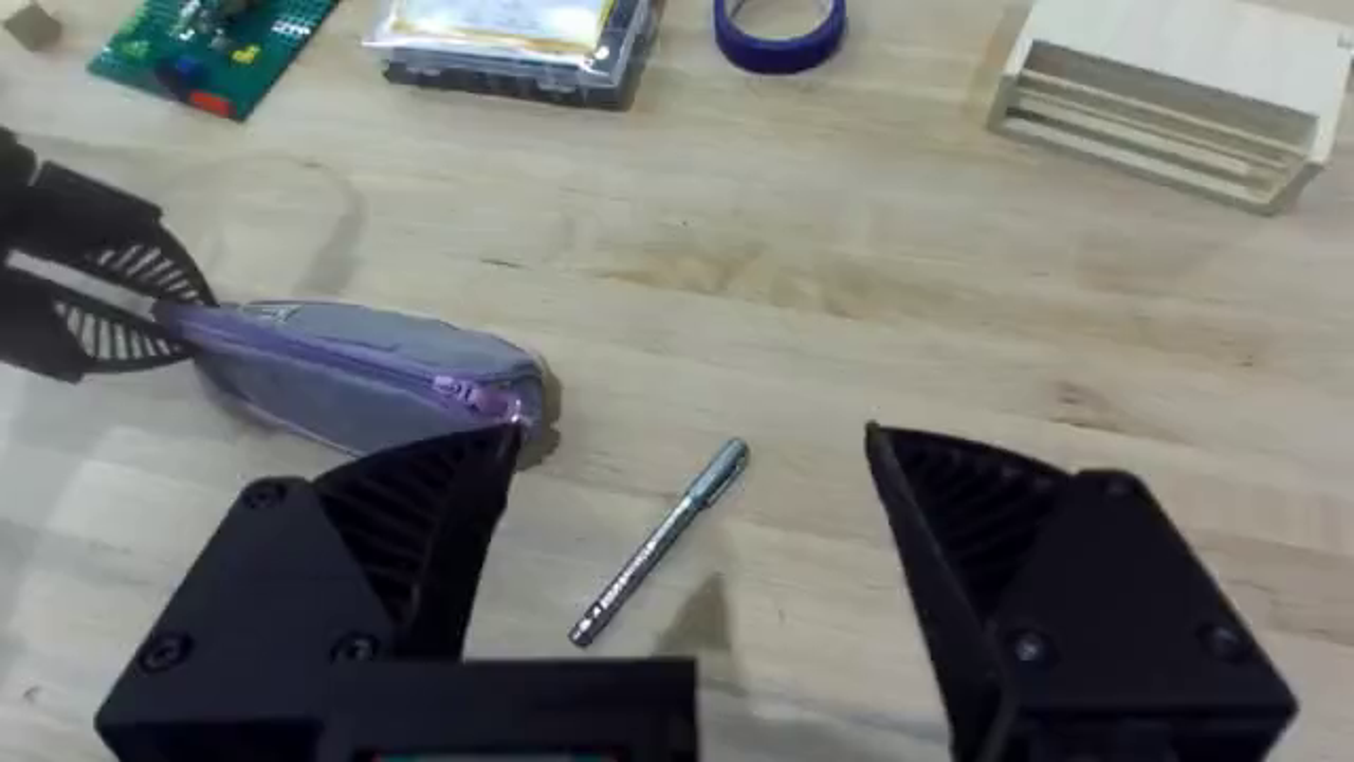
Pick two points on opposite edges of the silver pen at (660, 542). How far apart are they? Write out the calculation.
Actual size ≈ 14.2 cm
Edge pixels: (574, 644), (746, 443)
Size in the image = √((746 − 574)² + (644 − 443)²) = 265 px
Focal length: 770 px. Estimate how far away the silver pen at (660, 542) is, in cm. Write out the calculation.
Distance from the camera = focal length × actual size ÷ size in the image = 770 × 14.2 ÷ 265 = 41.3 cm
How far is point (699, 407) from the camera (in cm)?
46.3
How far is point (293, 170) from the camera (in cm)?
56.7
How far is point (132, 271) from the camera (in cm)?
40.5
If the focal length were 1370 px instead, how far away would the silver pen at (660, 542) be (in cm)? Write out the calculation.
Distance from the camera = focal length × actual size ÷ size in the image = 1370 × 14.2 ÷ 265 = 73.4 cm
